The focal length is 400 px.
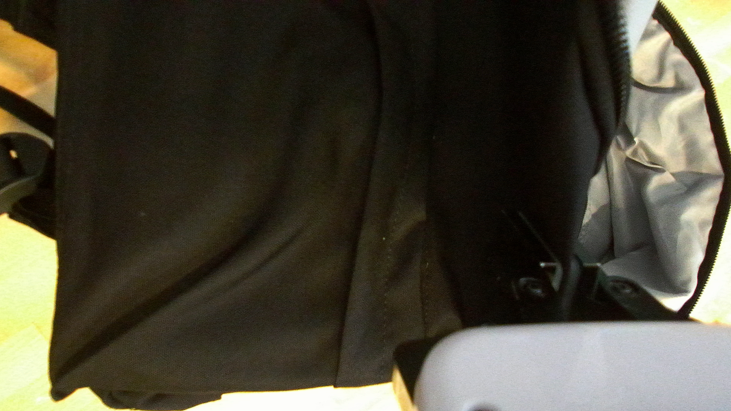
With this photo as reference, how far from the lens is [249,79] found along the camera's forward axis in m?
0.207

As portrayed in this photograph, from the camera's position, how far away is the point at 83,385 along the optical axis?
0.182 meters

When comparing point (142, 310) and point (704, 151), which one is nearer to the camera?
point (142, 310)

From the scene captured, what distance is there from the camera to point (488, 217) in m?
0.169

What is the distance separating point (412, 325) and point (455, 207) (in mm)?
67

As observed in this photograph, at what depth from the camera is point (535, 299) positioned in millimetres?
110

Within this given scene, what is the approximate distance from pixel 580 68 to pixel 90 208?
0.206 meters

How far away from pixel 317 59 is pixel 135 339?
165 mm

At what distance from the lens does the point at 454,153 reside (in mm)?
192

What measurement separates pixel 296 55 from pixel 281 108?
31 millimetres

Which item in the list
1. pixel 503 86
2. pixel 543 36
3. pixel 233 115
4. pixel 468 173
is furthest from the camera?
pixel 233 115

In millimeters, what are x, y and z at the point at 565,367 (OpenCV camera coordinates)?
(36, 28, 72)

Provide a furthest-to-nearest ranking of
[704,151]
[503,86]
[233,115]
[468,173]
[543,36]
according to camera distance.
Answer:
[704,151], [233,115], [468,173], [503,86], [543,36]

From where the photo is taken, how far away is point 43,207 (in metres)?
0.202

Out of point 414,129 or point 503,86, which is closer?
point 503,86

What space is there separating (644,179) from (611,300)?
0.792ft

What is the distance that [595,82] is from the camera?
0.126 m

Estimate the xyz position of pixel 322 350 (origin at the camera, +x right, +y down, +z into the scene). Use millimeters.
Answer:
(-20, 70, 204)

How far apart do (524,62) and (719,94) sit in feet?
1.337

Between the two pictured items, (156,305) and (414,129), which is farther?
(414,129)

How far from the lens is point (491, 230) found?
16.8 centimetres

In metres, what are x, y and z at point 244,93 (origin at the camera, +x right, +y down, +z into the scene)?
(-0.061, -0.062, 0.206)

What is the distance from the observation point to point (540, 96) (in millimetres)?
141
